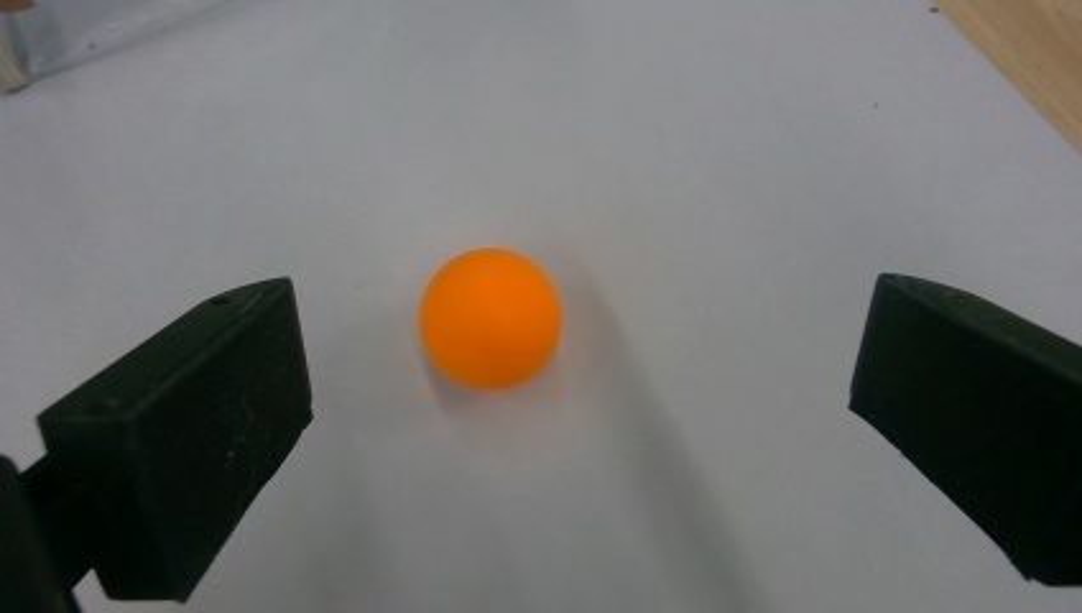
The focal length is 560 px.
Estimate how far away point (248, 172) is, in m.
0.197
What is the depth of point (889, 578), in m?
0.155
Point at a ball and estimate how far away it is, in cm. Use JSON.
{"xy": [493, 315], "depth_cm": 14.2}
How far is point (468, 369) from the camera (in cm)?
14.9
